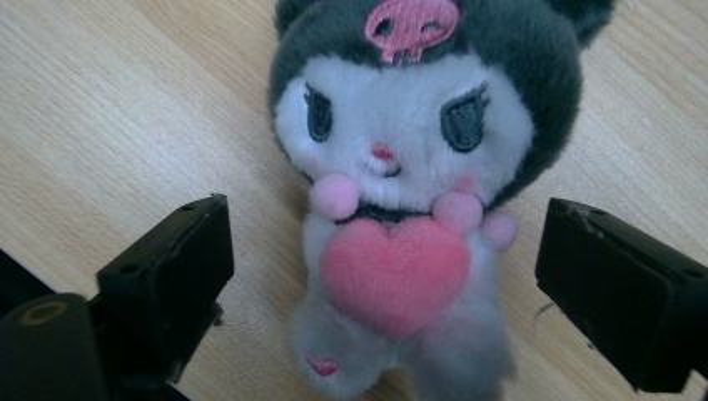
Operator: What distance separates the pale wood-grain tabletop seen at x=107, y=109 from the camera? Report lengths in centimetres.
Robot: 12 centimetres.
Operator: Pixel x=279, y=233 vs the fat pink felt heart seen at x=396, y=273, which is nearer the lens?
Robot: The fat pink felt heart seen at x=396, y=273.
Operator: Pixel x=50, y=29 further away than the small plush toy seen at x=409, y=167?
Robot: Yep.
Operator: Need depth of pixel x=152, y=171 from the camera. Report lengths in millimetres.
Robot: 120 millimetres.
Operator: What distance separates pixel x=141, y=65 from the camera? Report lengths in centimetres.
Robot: 12 centimetres.
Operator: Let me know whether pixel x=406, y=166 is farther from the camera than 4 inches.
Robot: Nope.
